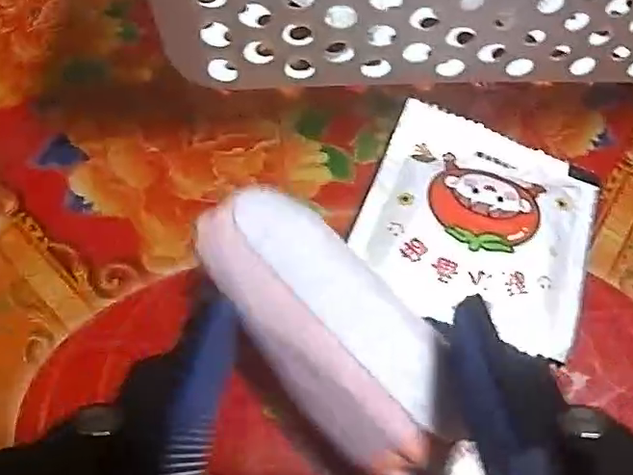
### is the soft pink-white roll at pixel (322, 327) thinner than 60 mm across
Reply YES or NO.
YES

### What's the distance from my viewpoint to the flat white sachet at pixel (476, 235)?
156 mm

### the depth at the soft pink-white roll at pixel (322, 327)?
121 mm

